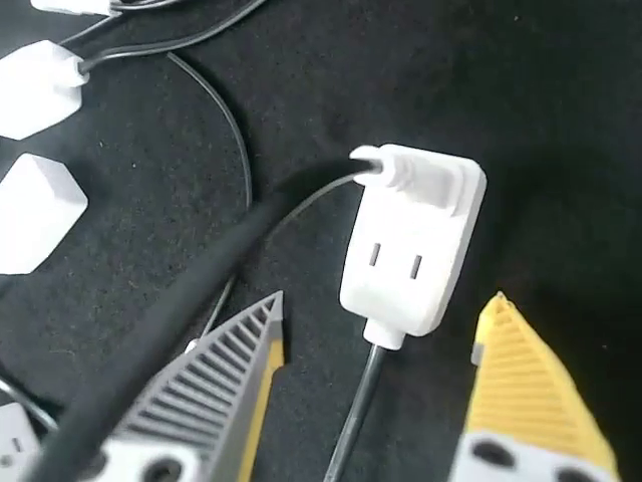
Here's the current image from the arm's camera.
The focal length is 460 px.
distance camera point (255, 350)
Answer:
Approximately 10.3 centimetres.
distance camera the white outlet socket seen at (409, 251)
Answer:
Approximately 13.7 centimetres.
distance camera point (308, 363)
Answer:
Approximately 15.7 centimetres.
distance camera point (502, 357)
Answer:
Approximately 9.9 centimetres.
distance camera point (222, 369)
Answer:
Approximately 9.6 centimetres.
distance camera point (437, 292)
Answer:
Approximately 13.4 centimetres.
